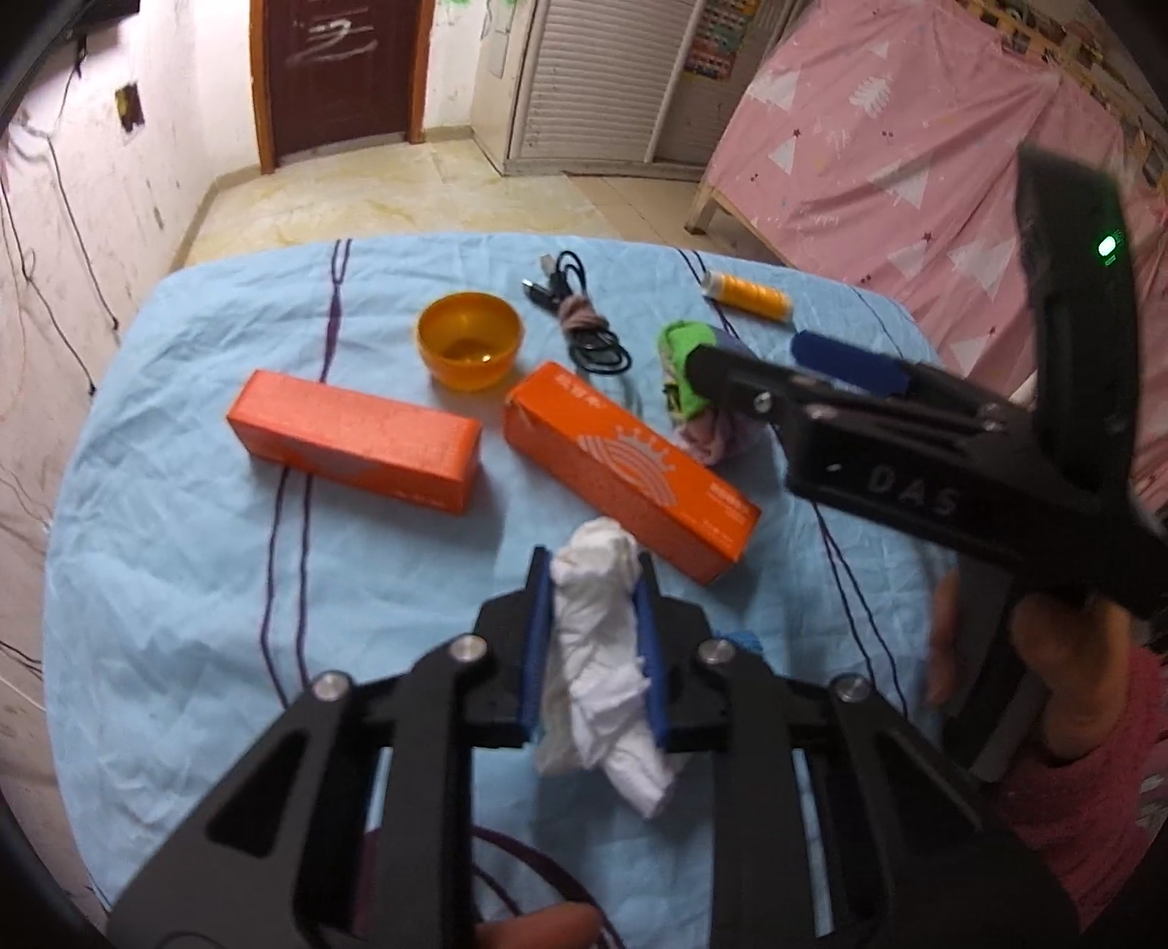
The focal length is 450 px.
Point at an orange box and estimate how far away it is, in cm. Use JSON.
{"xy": [631, 471], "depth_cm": 14.0}
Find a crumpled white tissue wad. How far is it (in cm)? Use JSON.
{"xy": [601, 643], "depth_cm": 9.4}
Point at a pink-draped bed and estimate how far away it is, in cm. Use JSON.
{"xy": [912, 147], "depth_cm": 86.2}
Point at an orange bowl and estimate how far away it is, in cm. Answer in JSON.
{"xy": [469, 349], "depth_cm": 17.8}
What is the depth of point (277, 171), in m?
1.526
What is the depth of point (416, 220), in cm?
144.6
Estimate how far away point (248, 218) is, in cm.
130.2
